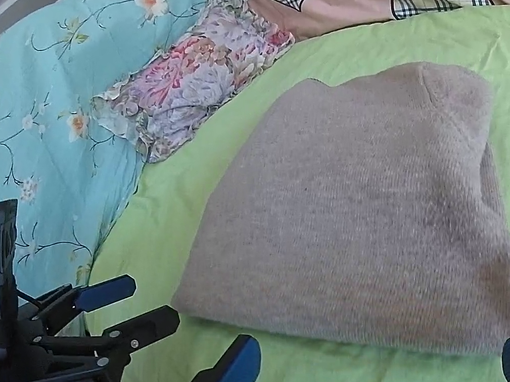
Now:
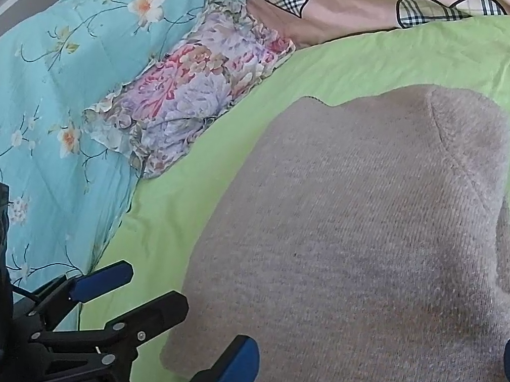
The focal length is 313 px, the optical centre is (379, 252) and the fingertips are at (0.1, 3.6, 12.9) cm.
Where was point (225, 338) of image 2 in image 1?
[236, 272]
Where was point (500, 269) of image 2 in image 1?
[484, 191]
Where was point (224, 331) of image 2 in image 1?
[237, 264]
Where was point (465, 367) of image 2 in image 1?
[459, 273]
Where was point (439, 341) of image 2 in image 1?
[434, 251]
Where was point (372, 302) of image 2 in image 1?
[374, 222]
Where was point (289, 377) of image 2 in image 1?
[299, 292]
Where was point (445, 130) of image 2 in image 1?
[434, 94]
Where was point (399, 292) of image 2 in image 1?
[398, 210]
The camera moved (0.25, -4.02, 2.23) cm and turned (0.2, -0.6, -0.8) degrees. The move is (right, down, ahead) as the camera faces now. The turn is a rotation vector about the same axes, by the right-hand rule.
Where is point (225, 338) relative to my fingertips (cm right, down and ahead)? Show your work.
Match in image 1: (236, 272)
Lens distortion: too large to triangulate
Depth ≈ 16.2 cm
Right of the camera ≈ -9.0 cm
Down from the camera ≈ 5.0 cm
From the fingertips = (right, down, depth) - fingertips = (-9.0, 5.0, 16.2) - (0.1, 3.6, 12.9) = (-9.1, 1.4, 3.3) cm
If I closed now, would that point be between the fingertips? no
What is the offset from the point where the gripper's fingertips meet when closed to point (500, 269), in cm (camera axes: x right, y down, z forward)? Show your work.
Match in image 1: (484, 191)
Lens distortion: small
Without the rotation = (484, 191) rotated by (-0.2, 0.6, 0.8) degrees = (488, 193)
Disparity in y = 193 - 269 = -76 px
Pixels from centre = 193 - 252 = -59 px
Depth = (focal length * move down - pixels from centre * move ahead) / disparity = (313 * (-4.02) - (-59) * 2.23) / (-76) = (-1258.26 - (-131.57)) / (-76) = -1126.69 / (-76) = 14.8 cm
Right of the camera ≈ 6.1 cm
Down from the camera ≈ 0.8 cm
From the fingertips = (right, down, depth) - fingertips = (6.1, 0.8, 14.8) - (0.1, 3.6, 12.9) = (6.0, -2.8, 1.9) cm
If I closed now, would that point be between the fingertips? no
